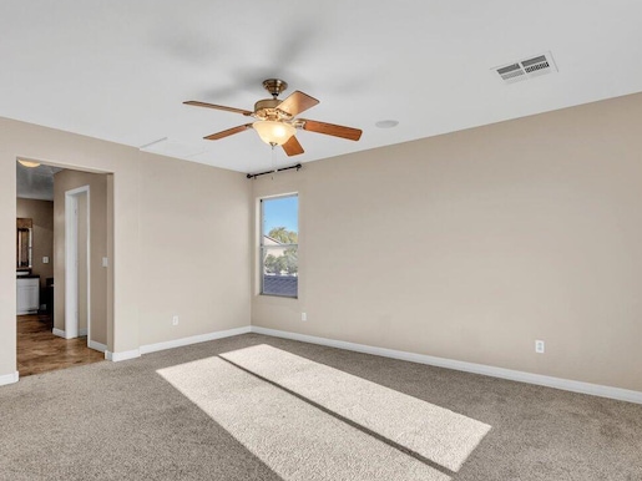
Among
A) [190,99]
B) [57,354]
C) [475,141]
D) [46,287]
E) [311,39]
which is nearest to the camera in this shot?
[311,39]

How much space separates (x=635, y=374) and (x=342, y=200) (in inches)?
141

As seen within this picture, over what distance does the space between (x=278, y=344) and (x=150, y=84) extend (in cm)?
360

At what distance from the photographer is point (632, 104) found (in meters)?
3.29

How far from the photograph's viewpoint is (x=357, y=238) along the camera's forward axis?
203 inches

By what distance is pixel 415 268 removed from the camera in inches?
181

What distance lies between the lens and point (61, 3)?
7.19ft

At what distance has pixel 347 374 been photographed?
4059 millimetres

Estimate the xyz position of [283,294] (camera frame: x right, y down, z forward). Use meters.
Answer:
(-0.58, 0.86, 6.14)

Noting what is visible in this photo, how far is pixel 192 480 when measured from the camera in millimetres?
2158

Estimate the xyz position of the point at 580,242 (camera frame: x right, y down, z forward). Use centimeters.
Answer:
(235, 2, 349)

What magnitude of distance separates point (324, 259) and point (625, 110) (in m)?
3.64

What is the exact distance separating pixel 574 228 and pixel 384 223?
2048 mm

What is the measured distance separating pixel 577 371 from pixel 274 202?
15.1 feet

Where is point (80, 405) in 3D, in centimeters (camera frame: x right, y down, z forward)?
(-200, 138, 327)

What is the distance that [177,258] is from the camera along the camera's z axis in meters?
5.49

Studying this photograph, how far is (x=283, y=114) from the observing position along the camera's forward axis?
2.88 metres

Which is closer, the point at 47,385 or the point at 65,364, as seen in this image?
the point at 47,385

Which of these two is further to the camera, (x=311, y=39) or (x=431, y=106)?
(x=431, y=106)

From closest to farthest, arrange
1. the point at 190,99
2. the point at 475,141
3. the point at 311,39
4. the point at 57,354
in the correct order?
the point at 311,39 < the point at 190,99 < the point at 475,141 < the point at 57,354

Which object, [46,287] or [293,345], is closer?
[293,345]

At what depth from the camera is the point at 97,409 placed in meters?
3.18

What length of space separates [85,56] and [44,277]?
8090 mm
